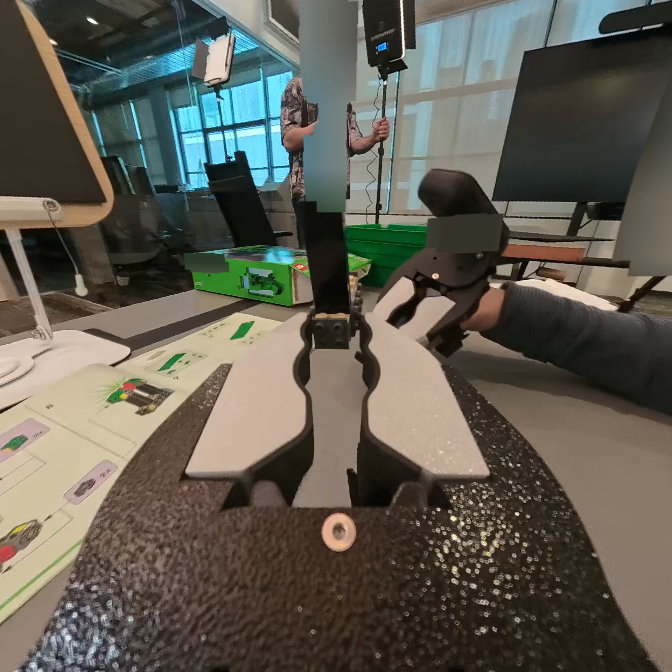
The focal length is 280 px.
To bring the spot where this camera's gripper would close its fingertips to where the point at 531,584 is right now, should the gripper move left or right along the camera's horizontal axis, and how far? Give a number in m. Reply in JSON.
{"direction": "right", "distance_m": 0.030}

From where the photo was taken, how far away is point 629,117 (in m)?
1.90

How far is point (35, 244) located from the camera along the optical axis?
280.8 centimetres

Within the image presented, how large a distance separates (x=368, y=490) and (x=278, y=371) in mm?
132

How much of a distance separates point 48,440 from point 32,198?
0.766ft

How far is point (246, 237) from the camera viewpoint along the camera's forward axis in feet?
4.03

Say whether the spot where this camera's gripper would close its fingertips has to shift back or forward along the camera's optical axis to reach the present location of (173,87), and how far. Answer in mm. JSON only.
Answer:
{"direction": "forward", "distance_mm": 4202}

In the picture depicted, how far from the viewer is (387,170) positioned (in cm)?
401.6

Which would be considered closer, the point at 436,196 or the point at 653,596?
the point at 653,596

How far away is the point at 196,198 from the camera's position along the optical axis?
3.73m

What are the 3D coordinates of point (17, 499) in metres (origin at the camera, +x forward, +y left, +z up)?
(0.174, 0.196, -0.101)

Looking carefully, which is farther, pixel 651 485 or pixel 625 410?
pixel 625 410

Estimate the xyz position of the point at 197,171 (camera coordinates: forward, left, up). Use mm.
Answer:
(4817, 2359, 2813)

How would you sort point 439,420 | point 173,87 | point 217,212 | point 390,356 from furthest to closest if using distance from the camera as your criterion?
point 173,87 > point 217,212 > point 390,356 > point 439,420

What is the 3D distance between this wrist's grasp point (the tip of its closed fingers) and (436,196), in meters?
0.15

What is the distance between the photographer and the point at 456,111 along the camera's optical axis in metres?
3.44

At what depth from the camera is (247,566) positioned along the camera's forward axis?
0.149ft

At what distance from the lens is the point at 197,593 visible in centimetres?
4.3

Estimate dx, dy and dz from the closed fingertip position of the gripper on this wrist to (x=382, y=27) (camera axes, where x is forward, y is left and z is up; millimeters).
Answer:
(1288, -235, 1558)

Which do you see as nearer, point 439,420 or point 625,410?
point 439,420

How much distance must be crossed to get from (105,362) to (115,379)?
0.252 ft

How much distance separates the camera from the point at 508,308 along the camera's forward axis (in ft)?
0.96

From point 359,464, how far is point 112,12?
222.92 inches

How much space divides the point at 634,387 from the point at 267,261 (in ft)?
1.68

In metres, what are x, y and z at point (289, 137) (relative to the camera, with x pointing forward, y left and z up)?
(1.577, 0.261, 1.109)

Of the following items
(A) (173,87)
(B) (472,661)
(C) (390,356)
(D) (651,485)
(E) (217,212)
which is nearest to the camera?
(B) (472,661)

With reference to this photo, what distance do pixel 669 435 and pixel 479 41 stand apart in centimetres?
460.9
